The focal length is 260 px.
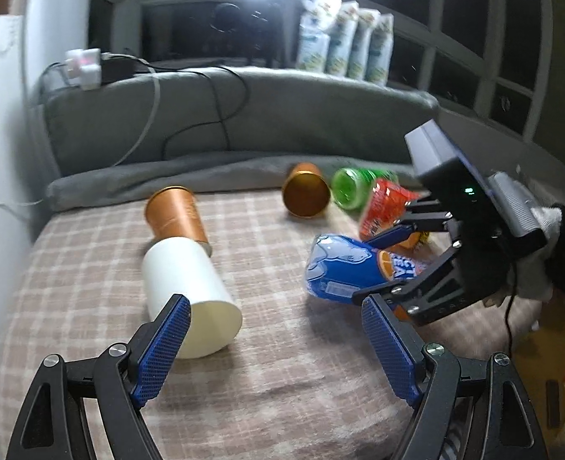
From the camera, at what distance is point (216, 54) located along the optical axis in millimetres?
945

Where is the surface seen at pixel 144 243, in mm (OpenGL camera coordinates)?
(-184, -18, -309)

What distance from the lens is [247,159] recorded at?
1.434 ft

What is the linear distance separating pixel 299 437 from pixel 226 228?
275mm

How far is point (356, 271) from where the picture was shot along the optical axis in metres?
0.225

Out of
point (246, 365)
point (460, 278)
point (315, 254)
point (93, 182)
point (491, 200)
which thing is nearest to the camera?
point (491, 200)

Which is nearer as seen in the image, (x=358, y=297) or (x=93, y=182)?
(x=358, y=297)

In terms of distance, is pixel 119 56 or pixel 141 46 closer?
pixel 119 56

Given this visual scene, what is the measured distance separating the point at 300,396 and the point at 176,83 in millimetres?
446

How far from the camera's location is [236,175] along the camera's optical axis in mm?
417

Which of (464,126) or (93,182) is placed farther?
(464,126)

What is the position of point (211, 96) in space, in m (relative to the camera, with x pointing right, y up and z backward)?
(-0.115, 0.217, -0.370)

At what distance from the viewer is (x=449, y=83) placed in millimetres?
1246

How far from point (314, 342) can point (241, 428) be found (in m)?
0.107

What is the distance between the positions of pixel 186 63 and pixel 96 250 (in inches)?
39.51

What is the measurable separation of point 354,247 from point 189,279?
147 millimetres

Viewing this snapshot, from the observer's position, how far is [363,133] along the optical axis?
0.490 meters

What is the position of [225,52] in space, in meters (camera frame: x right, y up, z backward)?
(-0.256, 0.806, -0.948)

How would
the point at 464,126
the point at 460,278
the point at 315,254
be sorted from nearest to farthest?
the point at 460,278 < the point at 315,254 < the point at 464,126

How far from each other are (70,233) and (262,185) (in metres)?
0.336

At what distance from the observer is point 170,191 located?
0.944 feet

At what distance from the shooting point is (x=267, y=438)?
0.499ft

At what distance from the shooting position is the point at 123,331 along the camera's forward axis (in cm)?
20.6
